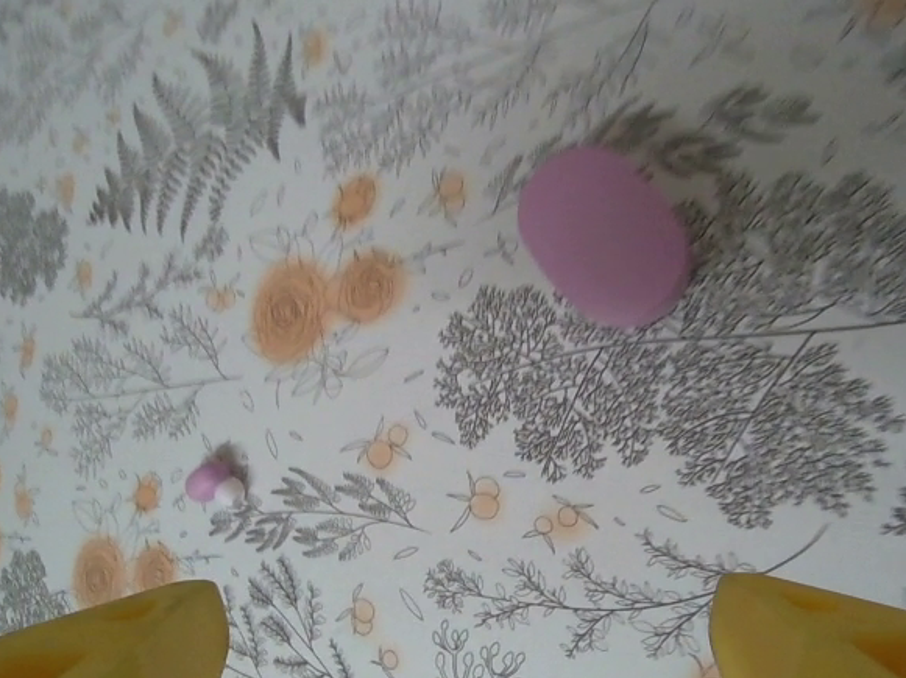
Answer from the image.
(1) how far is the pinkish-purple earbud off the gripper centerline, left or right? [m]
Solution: left by 0.105 m
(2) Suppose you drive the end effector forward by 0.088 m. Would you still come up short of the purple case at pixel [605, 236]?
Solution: yep
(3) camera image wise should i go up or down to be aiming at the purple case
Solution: up
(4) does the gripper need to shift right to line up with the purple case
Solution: yep
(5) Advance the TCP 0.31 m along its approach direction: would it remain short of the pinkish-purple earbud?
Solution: nope
